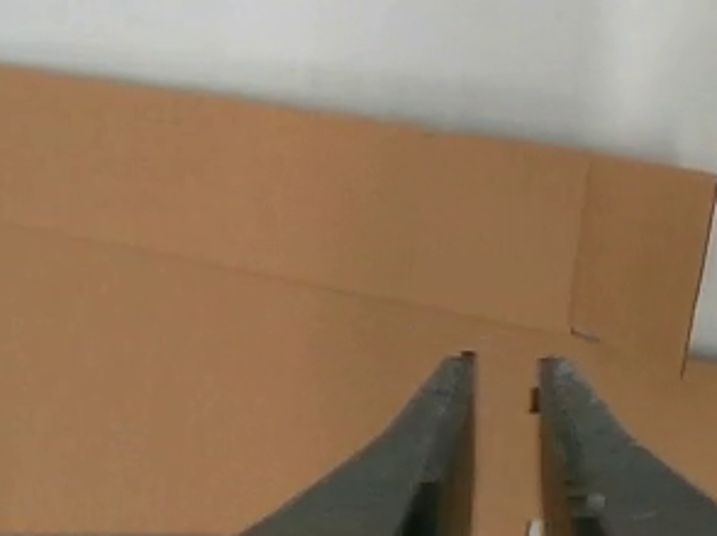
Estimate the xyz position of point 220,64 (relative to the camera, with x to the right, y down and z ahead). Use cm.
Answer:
(-5.0, -7.6, 36.9)

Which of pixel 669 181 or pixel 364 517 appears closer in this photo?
pixel 364 517

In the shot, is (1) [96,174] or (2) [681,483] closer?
(2) [681,483]

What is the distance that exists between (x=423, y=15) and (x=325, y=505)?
275mm

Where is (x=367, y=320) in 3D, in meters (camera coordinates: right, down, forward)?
(0.004, 0.018, 0.332)

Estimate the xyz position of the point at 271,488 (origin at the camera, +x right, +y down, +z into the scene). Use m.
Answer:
(-0.029, 0.076, 0.337)

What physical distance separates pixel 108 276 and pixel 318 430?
4.05 inches

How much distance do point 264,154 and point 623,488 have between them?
10.97 inches

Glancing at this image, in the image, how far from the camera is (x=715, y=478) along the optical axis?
281 mm

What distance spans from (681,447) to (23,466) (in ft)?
0.80

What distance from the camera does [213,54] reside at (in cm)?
37.1

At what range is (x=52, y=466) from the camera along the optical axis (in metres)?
0.37

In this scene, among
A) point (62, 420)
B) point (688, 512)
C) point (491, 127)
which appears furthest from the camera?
point (62, 420)

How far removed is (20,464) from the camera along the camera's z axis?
379 mm

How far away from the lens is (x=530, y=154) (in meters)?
0.32

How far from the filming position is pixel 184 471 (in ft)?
1.15

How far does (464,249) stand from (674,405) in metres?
0.09

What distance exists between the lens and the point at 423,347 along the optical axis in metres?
0.32

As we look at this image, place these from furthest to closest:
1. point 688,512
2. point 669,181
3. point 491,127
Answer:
point 491,127 > point 669,181 > point 688,512

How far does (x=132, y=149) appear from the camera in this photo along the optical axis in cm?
37.6

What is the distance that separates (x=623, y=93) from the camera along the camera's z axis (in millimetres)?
308

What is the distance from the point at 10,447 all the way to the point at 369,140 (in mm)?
180
